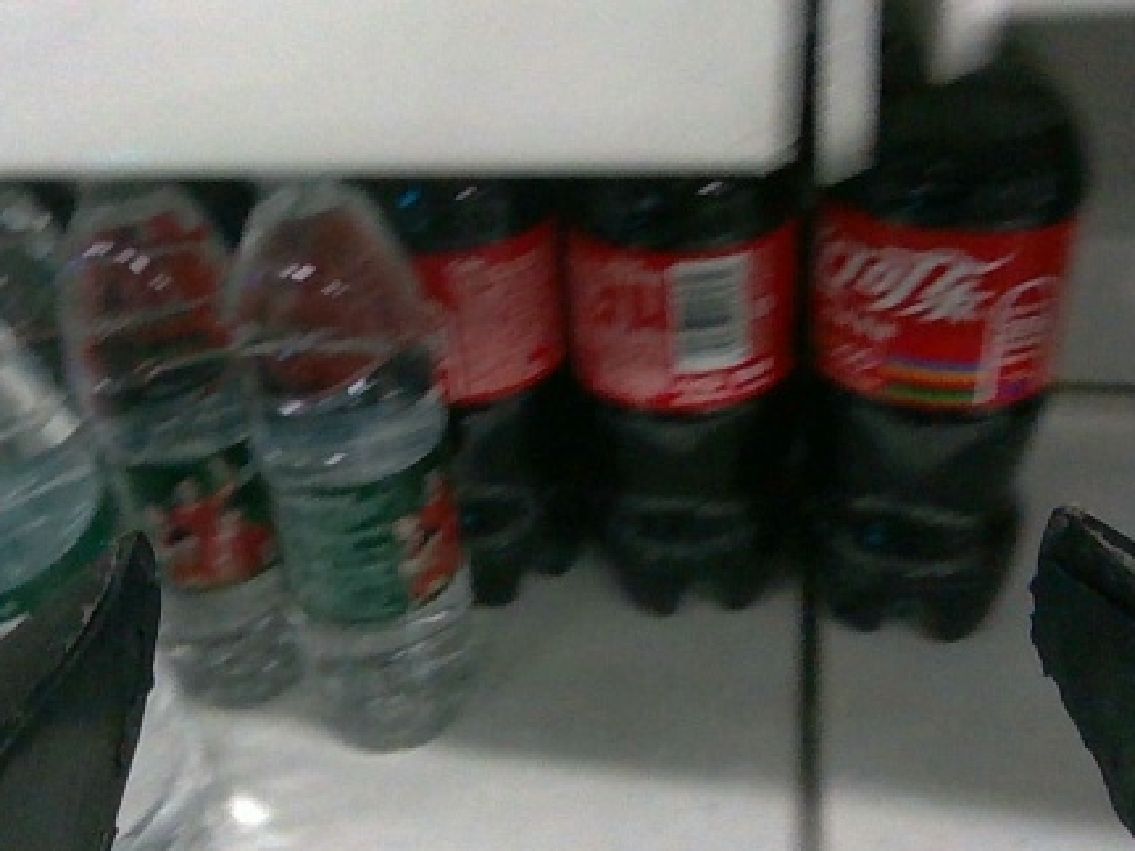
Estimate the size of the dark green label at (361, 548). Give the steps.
Actual size ≈ 5.5 cm
Edge pixels: (288, 569), (457, 522)
Size in pixels = sqrt((457 - 288)^2 + (569 - 522)^2) = 175 px
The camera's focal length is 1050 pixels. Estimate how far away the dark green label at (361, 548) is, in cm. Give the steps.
Depth = focal length * actual size / size in pixels = 1050 * 5.5 / 175 = 33.0 cm
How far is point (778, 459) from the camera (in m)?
0.37
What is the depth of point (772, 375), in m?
0.35
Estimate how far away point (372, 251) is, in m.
0.30
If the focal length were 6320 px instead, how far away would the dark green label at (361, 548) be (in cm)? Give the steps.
Depth = focal length * actual size / size in pixels = 6320 * 5.5 / 175 = 198.6 cm
